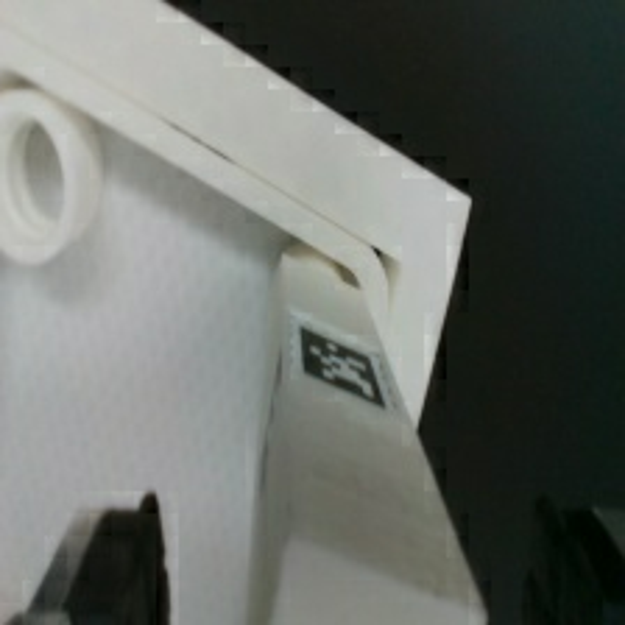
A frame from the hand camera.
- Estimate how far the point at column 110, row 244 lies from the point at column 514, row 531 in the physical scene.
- 0.20 meters
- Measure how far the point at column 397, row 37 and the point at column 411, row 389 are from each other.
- 0.08 meters
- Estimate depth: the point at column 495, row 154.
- 0.19 meters
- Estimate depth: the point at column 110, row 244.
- 0.18 meters
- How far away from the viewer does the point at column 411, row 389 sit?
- 0.17 meters
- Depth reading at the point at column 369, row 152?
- 0.15 meters
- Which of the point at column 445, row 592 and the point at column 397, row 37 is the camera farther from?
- the point at column 397, row 37
